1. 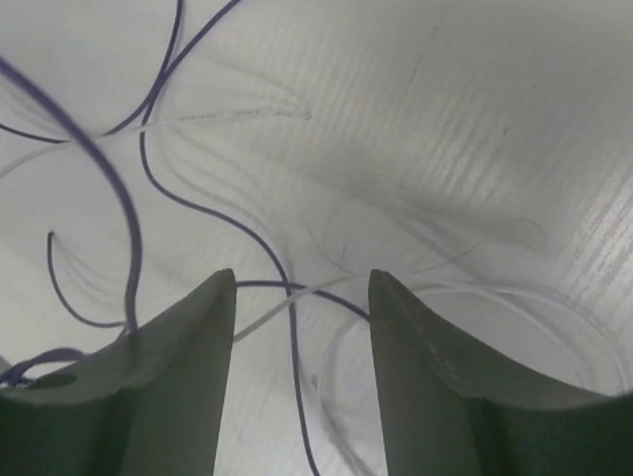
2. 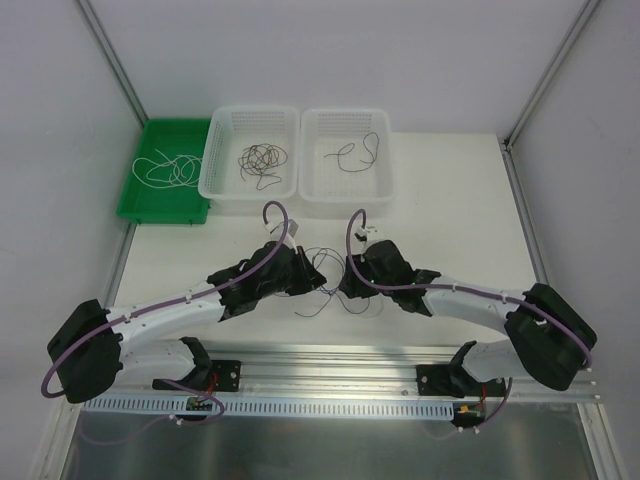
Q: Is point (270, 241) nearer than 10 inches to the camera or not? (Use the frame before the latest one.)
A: yep
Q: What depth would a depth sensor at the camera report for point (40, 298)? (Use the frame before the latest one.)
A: 9.6 inches
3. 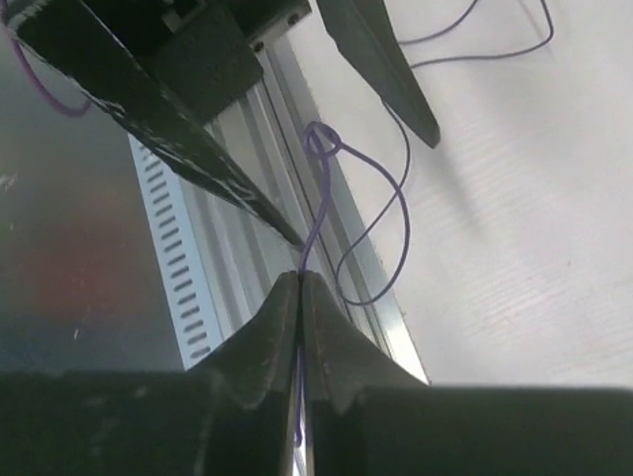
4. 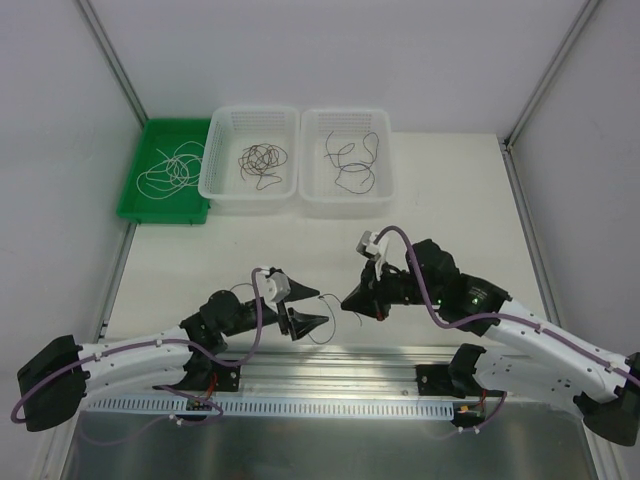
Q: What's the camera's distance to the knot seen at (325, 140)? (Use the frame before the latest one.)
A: 15.3 inches
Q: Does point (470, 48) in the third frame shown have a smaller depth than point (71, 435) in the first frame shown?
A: nope
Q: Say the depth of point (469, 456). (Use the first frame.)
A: 2.5 inches
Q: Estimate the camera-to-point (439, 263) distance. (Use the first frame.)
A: 7.1 inches
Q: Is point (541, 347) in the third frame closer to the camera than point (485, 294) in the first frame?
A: nope
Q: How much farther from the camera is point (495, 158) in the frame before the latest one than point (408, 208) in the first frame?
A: 6.2 inches
